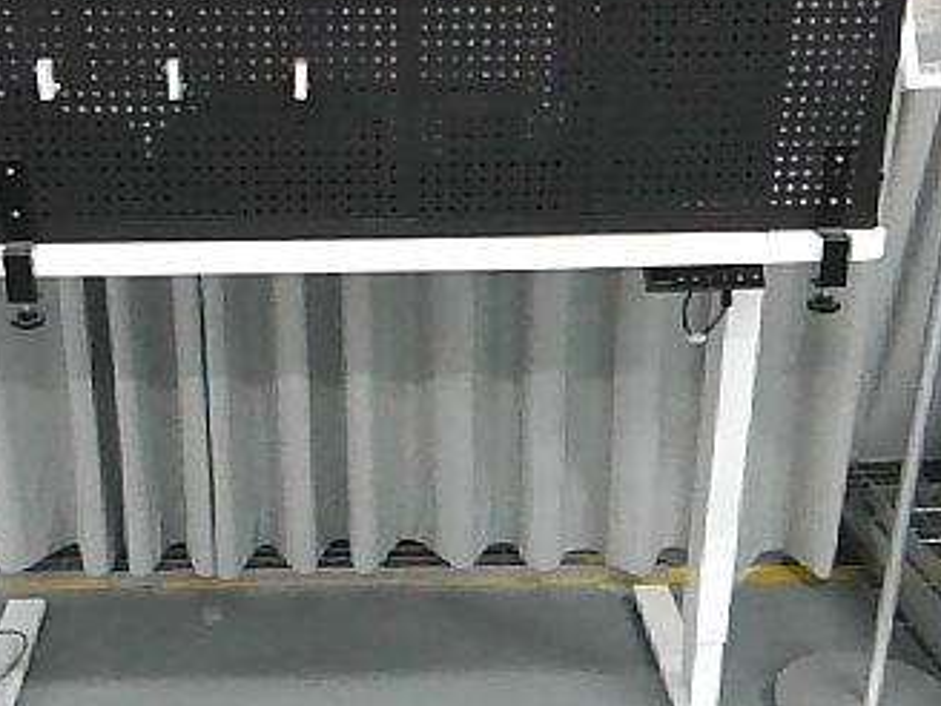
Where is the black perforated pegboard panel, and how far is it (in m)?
(193, 4), 1.371 m
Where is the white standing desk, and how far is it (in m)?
(701, 638), 2.044 m
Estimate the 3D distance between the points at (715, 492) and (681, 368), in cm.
48.8
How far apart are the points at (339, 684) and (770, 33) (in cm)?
120.3
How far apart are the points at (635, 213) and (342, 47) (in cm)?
35.5
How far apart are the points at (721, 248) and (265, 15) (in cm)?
52.9
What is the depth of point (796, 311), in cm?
232.8
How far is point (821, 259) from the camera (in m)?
1.506
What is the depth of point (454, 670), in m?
2.279
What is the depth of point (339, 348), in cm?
232.4
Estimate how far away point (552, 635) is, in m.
2.370
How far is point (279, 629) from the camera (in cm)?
238.9
